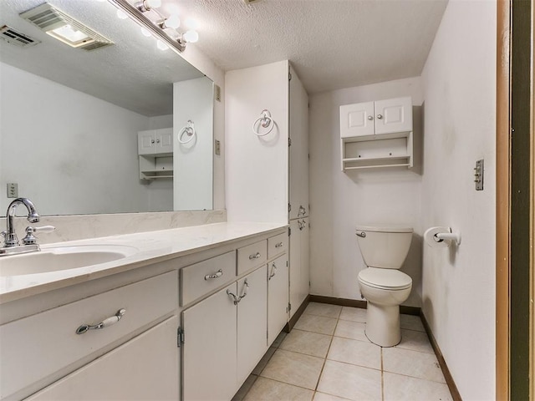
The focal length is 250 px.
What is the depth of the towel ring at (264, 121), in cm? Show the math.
Opposite edges: (270, 113), (255, 134)
Real size ~ 21.2 cm
Size in the image = sqrt((270 - 255)**2 + (134 - 113)**2) = 26 px
Distance = focal length * real size / size in the image = 250 * 21.2 / 26 = 203.8 cm
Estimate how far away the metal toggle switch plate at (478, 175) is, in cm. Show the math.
Opposite edges: (478, 159), (478, 190)
Real size ~ 12.1 cm
Size in the image = 190 - 159 = 31 px
Distance = focal length * real size / size in the image = 250 * 12.1 / 31 = 97.6 cm
